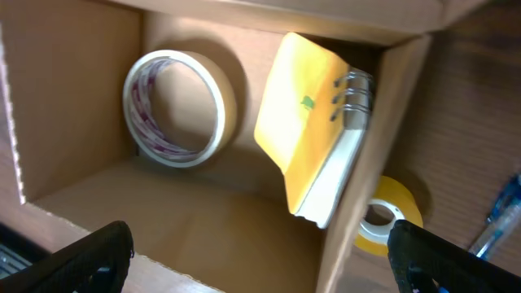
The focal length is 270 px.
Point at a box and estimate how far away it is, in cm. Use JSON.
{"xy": [216, 229], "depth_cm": 18.2}
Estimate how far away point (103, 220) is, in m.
0.169
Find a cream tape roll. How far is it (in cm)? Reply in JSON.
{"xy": [167, 153], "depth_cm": 22.0}
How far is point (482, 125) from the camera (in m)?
0.162
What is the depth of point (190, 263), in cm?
15.3
